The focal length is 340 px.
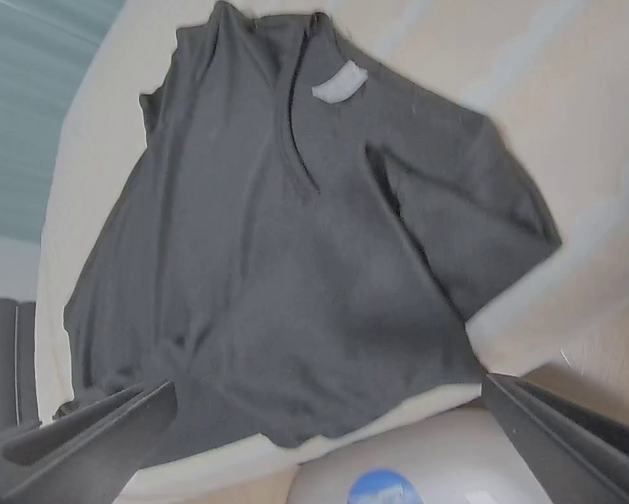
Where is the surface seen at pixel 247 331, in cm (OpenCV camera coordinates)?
(-3.9, 4.7, 19.7)

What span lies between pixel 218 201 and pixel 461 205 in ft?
0.604

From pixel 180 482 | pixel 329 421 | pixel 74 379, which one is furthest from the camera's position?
pixel 74 379

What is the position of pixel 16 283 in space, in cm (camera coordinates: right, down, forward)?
(-208.5, 27.2, 189.8)

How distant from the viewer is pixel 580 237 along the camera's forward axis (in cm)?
11.3

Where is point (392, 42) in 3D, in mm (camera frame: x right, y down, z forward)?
(46, -123, 174)

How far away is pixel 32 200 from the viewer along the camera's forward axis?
182.3cm

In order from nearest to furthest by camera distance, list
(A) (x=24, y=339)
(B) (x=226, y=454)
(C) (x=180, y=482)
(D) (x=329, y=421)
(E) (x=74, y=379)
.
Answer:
(D) (x=329, y=421)
(B) (x=226, y=454)
(C) (x=180, y=482)
(E) (x=74, y=379)
(A) (x=24, y=339)

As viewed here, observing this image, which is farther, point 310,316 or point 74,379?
point 74,379

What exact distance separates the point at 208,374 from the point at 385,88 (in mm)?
211

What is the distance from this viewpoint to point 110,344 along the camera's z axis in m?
0.368

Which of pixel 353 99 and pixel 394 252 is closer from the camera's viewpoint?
pixel 394 252

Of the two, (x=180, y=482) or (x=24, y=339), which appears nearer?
(x=180, y=482)

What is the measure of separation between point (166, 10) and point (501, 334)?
0.720m

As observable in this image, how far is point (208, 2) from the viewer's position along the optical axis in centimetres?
37.4

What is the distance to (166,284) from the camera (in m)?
0.290

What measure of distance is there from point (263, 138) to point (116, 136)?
443 millimetres

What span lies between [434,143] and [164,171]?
0.280m

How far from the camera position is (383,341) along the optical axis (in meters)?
0.151

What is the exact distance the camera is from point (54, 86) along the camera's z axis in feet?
4.355

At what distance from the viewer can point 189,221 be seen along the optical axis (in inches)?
10.98

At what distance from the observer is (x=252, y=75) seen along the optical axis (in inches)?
9.88

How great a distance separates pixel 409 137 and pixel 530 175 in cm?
6.0
